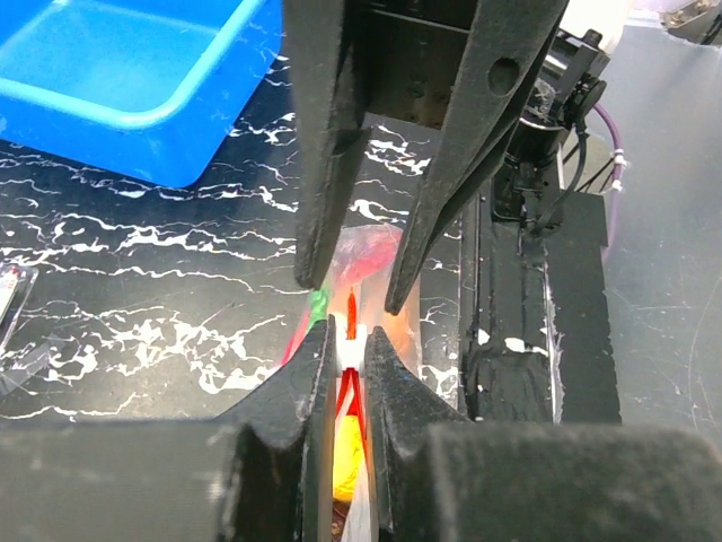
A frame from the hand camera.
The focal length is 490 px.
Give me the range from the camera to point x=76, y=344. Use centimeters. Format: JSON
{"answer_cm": 41.8}

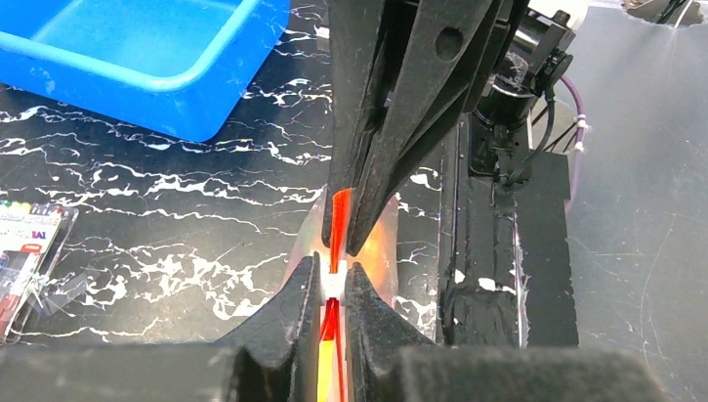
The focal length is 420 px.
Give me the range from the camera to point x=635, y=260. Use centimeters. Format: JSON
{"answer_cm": 44.4}

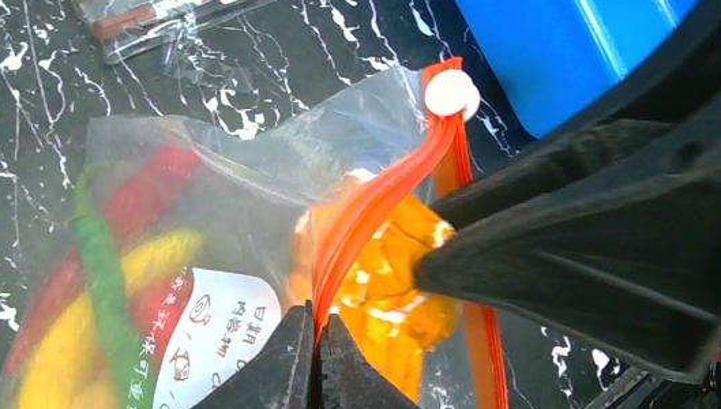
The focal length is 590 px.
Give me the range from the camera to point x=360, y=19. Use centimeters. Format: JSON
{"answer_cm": 47.2}

